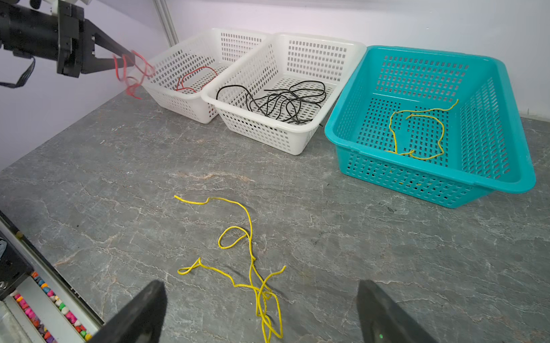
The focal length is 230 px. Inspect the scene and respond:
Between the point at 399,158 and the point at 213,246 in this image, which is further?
the point at 213,246

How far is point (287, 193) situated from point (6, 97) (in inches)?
28.89

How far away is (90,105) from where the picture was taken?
681mm

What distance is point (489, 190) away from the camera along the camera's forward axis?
1.059 ft

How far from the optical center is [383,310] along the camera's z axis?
77mm

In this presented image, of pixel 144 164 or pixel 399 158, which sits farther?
pixel 144 164

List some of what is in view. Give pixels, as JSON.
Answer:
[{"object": "loose yellow cable", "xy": [251, 246]}]

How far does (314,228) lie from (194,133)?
0.367 metres

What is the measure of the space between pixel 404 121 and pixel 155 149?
586 mm

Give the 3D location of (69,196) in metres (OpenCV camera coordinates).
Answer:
(-0.441, 0.050, 0.457)

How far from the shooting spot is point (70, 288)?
34.7 cm

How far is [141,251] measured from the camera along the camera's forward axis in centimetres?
37.4

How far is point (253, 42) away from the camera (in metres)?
0.682

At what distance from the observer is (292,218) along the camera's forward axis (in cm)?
39.9

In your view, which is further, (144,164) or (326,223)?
(144,164)

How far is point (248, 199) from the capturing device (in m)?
0.428

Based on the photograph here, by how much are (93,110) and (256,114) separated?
591 millimetres

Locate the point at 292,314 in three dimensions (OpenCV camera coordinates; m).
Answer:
(0.022, 0.180, 0.311)
